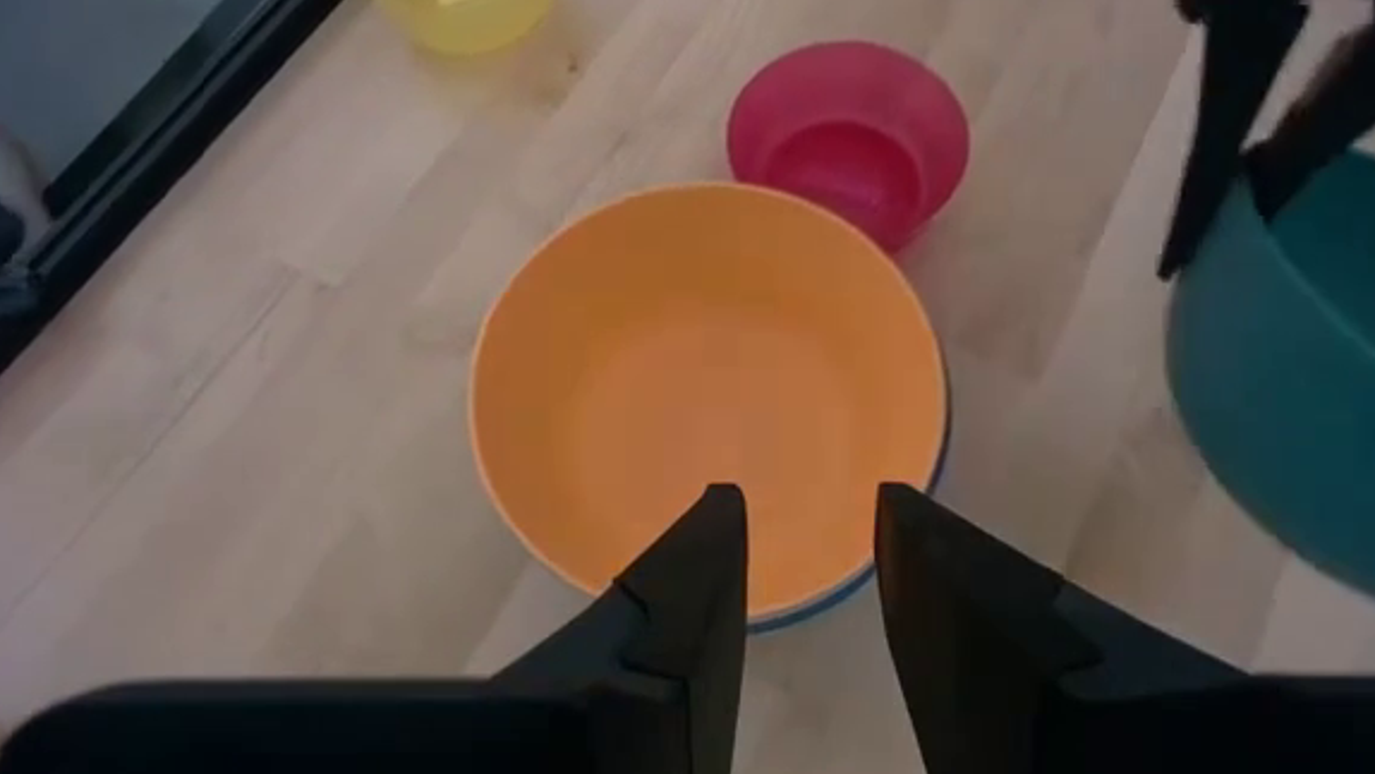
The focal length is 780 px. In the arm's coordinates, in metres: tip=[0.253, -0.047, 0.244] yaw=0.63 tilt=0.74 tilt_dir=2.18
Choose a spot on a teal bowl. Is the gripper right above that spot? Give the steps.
Teal bowl: at (1328, 427)
Where the gripper would land: (771, 627)
Error right in the picture: about 0.122 m
Error up in the picture: about 0.033 m
Picture right, in the arm's axes = (cos(yaw), sin(yaw)) = (cos(0.63), sin(0.63)) = (0.808, 0.589)
Picture up, in the arm's axes = (-sin(yaw), cos(yaw)) = (-0.589, 0.808)
Move = error right * picture right + error up * picture up = 0.122 * (0.808, 0.589) + 0.033 * (-0.589, 0.808) = (0.079, 0.099) m
Goal = tip + move = (0.253, -0.047) + (0.079, 0.099) = (0.332, 0.052) m
Distance to move = sqrt(0.079^2 + 0.099^2) = 0.127 m
Lined up (within 0.02 m)? 0.127 >= 0.02, so no
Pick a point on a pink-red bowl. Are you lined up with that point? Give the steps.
Pink-red bowl: at (849, 125)
Where the gripper would land: (771, 627)
Error right in the picture: about 0.051 m
Error up in the picture: about 0.279 m
Picture right, in the arm's axes = (cos(yaw), sin(yaw)) = (cos(0.63), sin(0.63)) = (0.808, 0.589)
Picture up, in the arm's axes = (-sin(yaw), cos(yaw)) = (-0.589, 0.808)
Move = error right * picture right + error up * picture up = 0.051 * (0.808, 0.589) + 0.279 * (-0.589, 0.808) = (-0.123, 0.255) m
Goal = tip + move = (0.253, -0.047) + (-0.123, 0.255) = (0.130, 0.208) m
Distance to move = sqrt((-0.123)^2 + 0.255^2) = 0.283 m
Lined up (within 0.02 m)? 0.283 >= 0.02, so no
